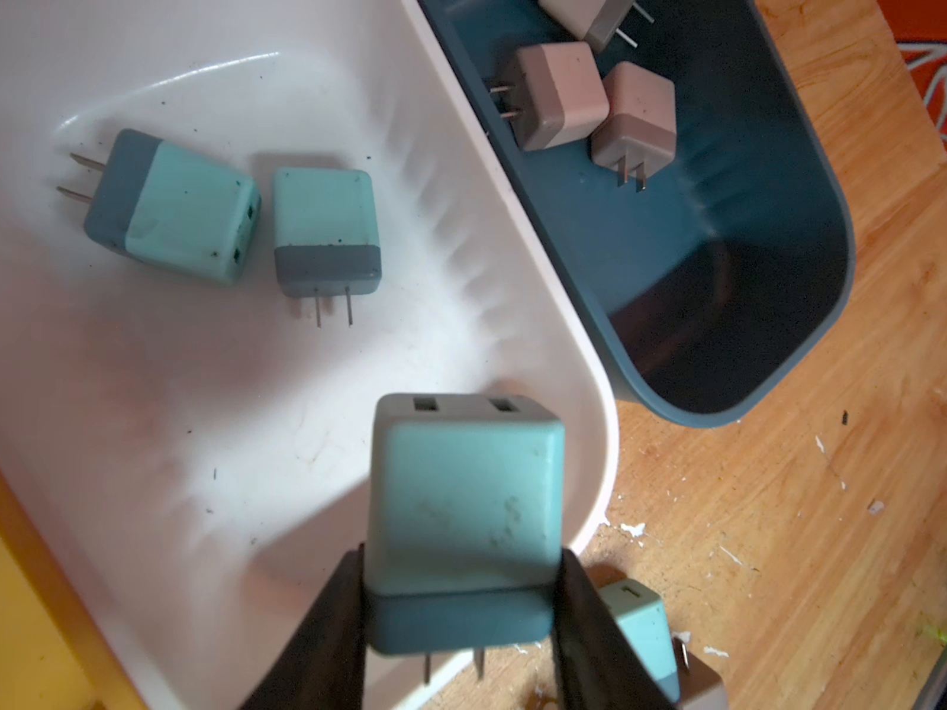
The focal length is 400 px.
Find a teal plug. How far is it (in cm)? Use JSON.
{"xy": [173, 208], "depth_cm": 14.6}
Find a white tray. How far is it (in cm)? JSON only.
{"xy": [161, 397], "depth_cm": 16.1}
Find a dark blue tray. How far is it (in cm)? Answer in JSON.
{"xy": [705, 270], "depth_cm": 25.4}
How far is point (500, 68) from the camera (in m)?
0.221
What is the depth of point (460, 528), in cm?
7.9
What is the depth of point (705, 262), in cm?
25.4
